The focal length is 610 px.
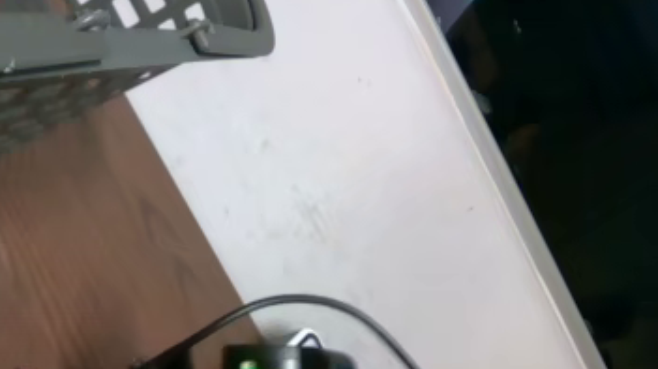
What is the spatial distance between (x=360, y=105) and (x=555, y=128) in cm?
246.2

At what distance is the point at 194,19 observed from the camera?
1.396ft

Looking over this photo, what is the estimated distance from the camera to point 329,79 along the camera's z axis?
2.433 feet

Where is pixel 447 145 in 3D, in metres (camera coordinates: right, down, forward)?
(0.133, -0.045, 0.746)

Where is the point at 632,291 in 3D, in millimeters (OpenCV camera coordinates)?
(1416, 514, 3116)

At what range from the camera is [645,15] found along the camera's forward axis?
2.861 metres

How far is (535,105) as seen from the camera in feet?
9.808

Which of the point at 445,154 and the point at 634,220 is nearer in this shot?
the point at 445,154

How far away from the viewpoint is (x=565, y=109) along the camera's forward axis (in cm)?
297.5

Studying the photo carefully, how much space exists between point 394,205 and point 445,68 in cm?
16.9

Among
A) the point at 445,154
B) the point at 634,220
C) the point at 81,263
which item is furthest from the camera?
the point at 634,220

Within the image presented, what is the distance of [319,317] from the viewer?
804 mm

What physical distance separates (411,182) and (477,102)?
12.0cm

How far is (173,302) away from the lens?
0.655 m

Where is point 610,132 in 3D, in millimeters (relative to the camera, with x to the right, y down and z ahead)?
(1235, -227, 2973)

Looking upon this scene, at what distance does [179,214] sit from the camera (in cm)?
75.3

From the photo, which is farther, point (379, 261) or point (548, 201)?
point (548, 201)

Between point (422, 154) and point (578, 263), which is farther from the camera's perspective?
point (578, 263)

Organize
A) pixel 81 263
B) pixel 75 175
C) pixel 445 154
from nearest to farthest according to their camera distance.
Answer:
pixel 81 263 < pixel 75 175 < pixel 445 154

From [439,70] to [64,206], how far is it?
0.441 m

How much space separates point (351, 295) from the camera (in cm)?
79.4

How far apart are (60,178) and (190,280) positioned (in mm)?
210

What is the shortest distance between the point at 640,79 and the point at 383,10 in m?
2.543
